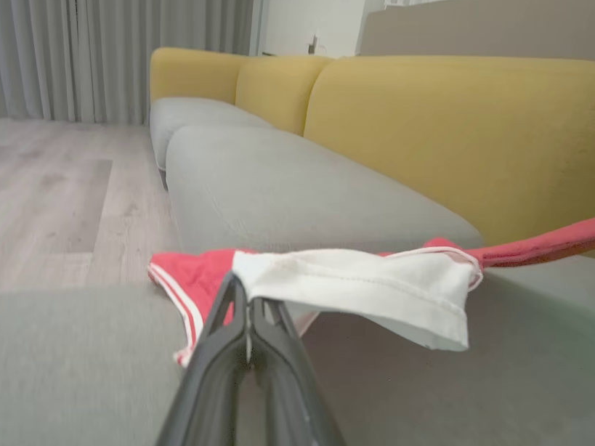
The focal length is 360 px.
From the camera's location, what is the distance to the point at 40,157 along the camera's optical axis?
1.885 metres

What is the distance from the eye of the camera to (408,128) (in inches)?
42.30

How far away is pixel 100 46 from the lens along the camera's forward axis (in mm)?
2914

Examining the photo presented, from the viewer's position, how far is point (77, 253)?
103.1cm

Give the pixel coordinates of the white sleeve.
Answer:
[362,286]

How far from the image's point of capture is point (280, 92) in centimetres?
188.6

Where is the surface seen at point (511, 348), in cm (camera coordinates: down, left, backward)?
(10.7, -18.1, -31.6)

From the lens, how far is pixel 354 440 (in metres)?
0.203

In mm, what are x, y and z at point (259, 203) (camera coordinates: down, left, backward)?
(-37, 71, -659)

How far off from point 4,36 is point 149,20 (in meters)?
1.168

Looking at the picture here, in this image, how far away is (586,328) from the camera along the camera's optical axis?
0.369m

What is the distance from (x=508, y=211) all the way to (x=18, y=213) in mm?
1536

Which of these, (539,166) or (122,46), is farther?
(122,46)

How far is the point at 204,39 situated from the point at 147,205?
2.390m

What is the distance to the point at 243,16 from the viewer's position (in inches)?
130.64

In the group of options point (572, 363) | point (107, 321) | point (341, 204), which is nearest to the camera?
point (107, 321)

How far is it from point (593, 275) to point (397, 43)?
135.1cm

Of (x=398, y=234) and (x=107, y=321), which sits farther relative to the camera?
(x=398, y=234)
